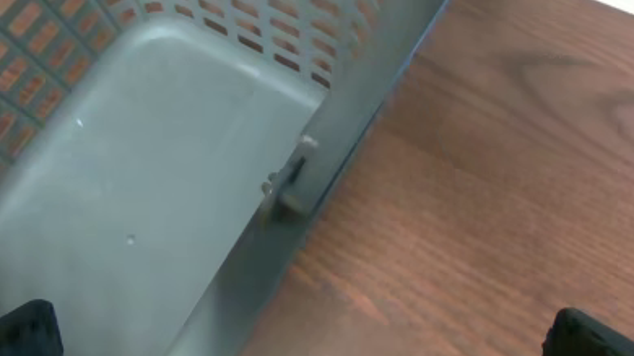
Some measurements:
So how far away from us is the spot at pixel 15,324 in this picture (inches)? 3.4 in.
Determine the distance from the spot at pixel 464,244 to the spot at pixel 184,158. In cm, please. 24.0 cm.
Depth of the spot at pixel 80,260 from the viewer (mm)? 422 mm.
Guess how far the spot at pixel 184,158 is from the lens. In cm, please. 44.0 cm.
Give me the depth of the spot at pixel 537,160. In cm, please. 44.8 cm.
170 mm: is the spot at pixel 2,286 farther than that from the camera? Yes.
